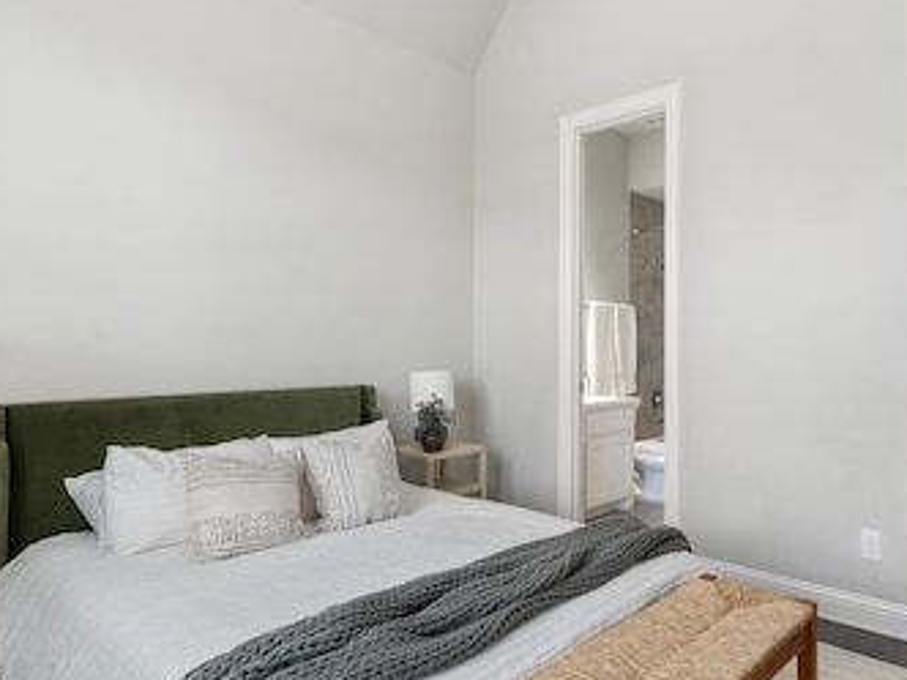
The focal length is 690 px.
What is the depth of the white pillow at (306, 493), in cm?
275.6
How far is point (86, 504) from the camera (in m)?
2.447
